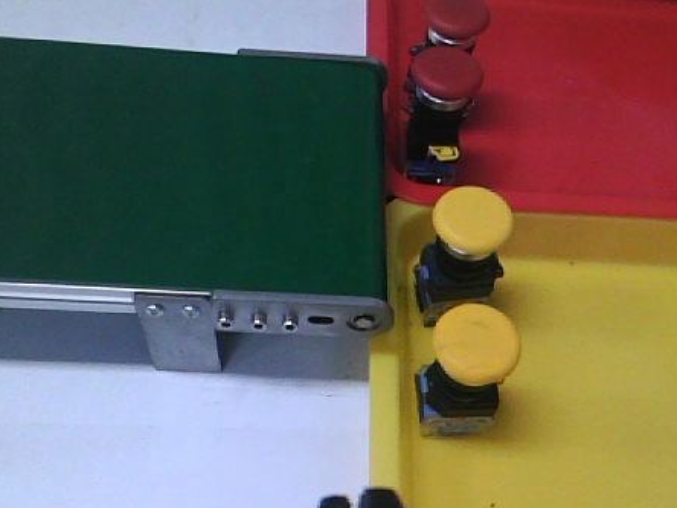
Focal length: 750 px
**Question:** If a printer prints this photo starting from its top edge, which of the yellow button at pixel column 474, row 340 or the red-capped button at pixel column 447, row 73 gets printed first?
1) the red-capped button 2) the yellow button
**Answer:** 1

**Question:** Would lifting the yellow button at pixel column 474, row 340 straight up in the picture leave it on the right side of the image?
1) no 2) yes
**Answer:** 2

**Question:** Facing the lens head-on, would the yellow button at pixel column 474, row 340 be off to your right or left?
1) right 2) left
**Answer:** 2

